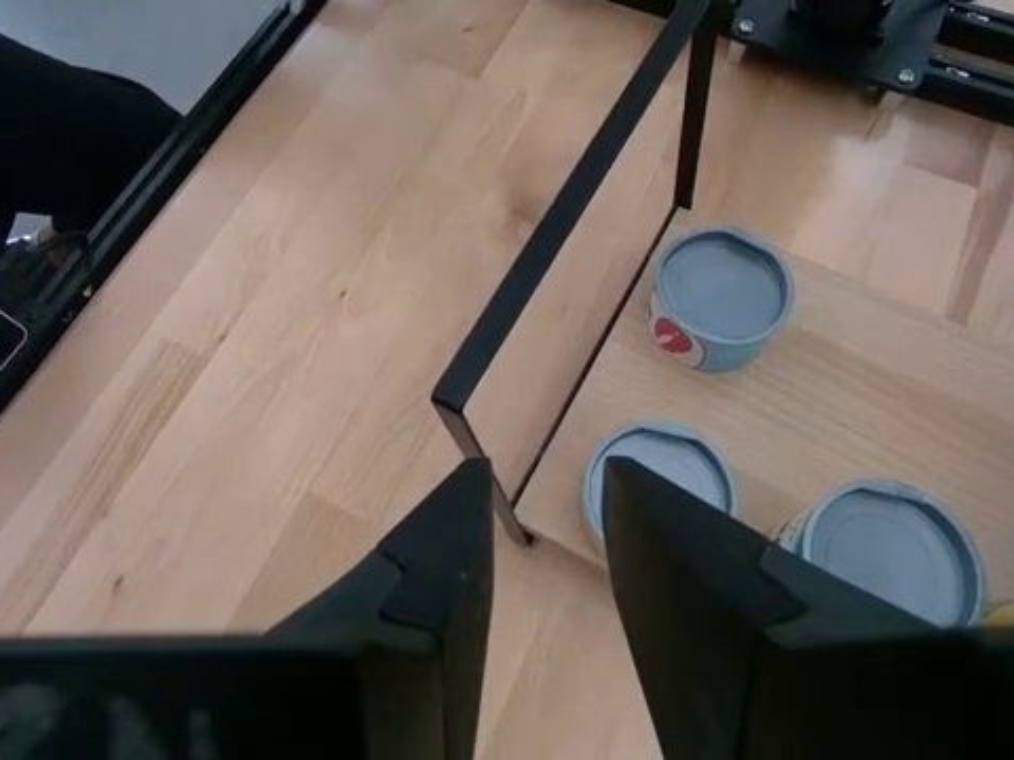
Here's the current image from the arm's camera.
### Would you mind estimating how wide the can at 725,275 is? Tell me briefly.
It's about 0.065 metres across.

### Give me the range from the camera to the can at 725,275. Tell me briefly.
Its depth is about 0.329 metres.

